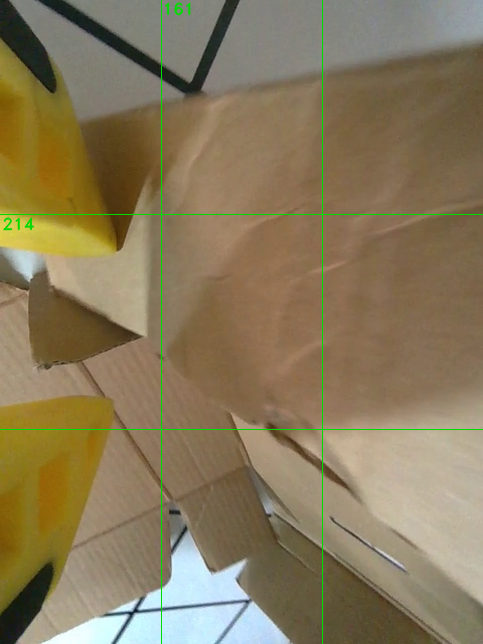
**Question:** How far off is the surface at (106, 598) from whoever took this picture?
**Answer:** Around 24.4 cm

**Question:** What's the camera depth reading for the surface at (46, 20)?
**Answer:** Around 11.0 cm

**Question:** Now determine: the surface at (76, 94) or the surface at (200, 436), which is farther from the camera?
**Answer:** The surface at (200, 436)

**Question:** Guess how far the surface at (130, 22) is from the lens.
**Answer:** Around 11.6 cm

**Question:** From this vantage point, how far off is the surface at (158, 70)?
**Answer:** Around 12.5 cm

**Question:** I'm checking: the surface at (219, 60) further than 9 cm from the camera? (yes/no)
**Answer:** Yes

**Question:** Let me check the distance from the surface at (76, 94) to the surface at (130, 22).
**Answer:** Around 2.6 cm

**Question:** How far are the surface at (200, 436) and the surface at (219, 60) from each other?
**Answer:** Around 16.5 cm

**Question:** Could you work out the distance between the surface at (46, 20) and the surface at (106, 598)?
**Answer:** Around 29.0 cm

